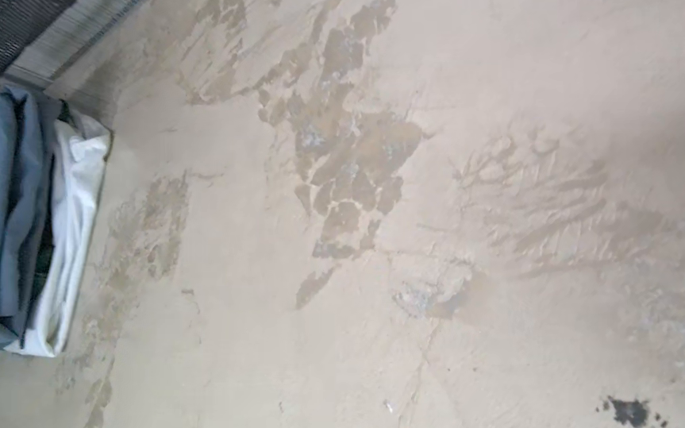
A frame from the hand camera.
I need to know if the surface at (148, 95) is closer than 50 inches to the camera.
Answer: Yes
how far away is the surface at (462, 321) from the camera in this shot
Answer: 8.8 inches
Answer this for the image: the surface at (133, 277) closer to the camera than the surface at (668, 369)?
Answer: No
